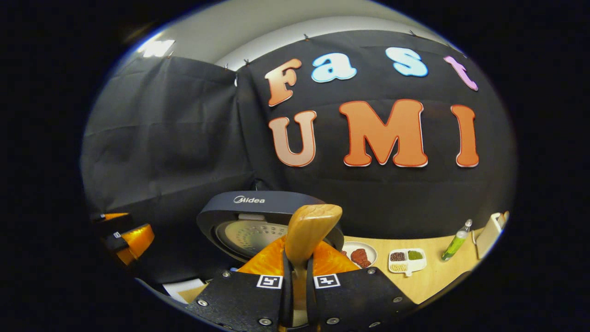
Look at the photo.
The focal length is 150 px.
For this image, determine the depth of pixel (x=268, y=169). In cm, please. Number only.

91.8

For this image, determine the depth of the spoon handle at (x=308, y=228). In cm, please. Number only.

8.7

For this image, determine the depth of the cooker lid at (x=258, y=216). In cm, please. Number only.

13.9

